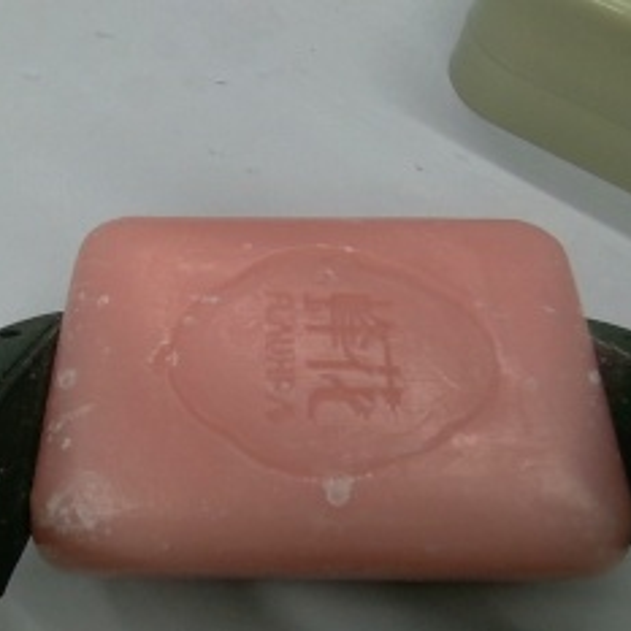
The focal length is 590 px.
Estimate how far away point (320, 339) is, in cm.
7.6
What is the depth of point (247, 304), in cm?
7.8
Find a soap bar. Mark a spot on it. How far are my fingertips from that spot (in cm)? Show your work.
Where the fingertips would meet: at (307, 370), depth ≈ 11.2 cm
Soap bar: at (329, 415), depth ≈ 7.1 cm
Ahead = object depth - fingertip depth = 7.1 - 11.2 = -4.1 cm
Right of the fingertips ≈ -0.1 cm
Down from the fingertips ≈ 0.3 cm
Straight-line distance = √(ahead² + right² + down²) = √((-4.1)² + (-0.1)² + 0.3²) = 4.1 cm
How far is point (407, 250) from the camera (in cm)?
8.2
